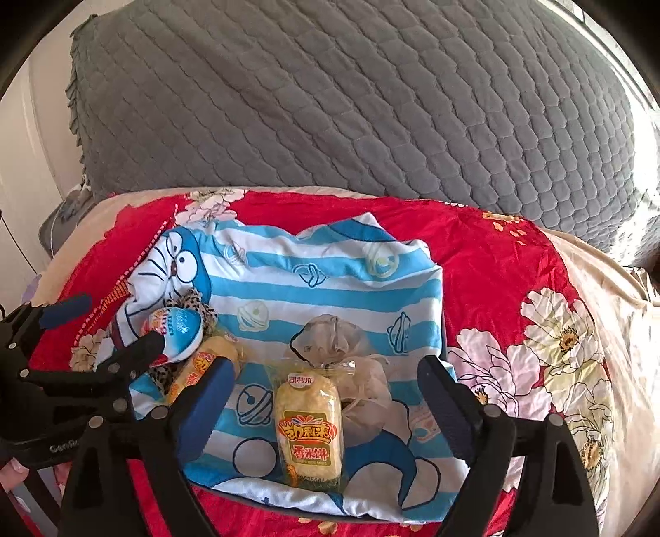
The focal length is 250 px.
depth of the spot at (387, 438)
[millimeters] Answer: about 167mm
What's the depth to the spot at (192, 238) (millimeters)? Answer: about 256mm
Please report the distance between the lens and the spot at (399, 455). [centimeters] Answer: about 15.2cm
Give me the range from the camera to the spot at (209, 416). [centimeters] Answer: about 8.2cm
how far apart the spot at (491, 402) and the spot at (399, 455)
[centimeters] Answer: about 9.8cm
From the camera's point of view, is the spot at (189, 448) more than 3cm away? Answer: yes
